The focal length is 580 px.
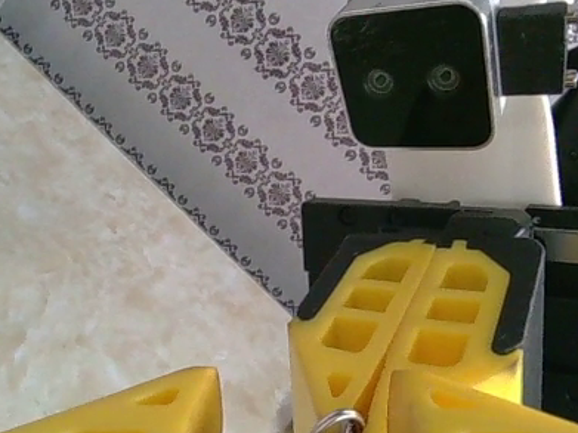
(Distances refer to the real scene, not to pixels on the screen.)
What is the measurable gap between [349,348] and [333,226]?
5.7 cm

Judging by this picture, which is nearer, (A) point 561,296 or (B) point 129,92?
(A) point 561,296

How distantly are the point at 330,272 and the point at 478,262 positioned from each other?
0.04 m

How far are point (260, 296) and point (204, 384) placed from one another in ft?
2.05

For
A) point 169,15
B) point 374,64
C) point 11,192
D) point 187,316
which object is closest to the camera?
point 374,64

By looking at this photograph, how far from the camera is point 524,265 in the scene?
0.440 ft

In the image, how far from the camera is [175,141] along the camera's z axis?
2.542 ft

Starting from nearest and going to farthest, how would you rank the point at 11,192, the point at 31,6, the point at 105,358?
the point at 105,358 → the point at 11,192 → the point at 31,6

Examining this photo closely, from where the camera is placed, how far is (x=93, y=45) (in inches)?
30.12

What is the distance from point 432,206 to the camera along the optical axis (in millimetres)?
168

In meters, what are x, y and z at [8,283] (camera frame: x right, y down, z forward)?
(-0.230, 0.054, 0.482)

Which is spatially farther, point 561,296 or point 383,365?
point 561,296

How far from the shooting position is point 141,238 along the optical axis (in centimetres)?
63.1

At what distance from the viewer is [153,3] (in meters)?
0.72

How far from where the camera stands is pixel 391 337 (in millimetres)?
125

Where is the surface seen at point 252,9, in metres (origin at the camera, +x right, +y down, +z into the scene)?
(-0.044, -0.249, 0.689)

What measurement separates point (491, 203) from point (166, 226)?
0.54 meters

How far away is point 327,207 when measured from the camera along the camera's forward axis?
0.18 m

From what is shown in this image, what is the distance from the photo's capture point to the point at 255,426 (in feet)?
1.83

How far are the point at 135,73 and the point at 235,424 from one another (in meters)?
0.46

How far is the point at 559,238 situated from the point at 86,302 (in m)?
0.45

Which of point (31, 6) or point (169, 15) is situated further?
point (31, 6)

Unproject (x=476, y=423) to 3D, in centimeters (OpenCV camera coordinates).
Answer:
(2.4, 2.6, 7.4)
